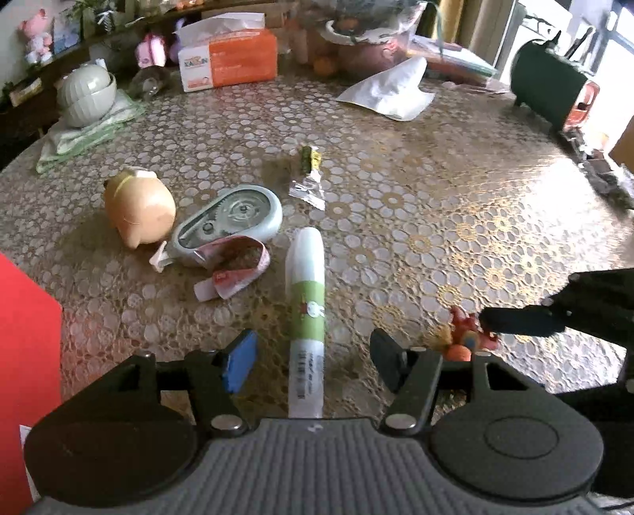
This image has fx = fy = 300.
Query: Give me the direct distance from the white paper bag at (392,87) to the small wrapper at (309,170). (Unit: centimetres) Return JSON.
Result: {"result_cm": 20}
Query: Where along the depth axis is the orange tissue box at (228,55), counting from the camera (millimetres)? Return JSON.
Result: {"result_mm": 304}
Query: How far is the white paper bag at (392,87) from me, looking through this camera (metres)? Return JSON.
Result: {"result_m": 0.32}
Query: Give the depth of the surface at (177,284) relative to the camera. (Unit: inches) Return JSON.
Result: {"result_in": 7}
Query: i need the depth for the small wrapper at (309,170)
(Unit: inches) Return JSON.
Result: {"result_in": 9}
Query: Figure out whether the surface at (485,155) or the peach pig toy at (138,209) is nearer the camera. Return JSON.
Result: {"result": "peach pig toy at (138,209)"}
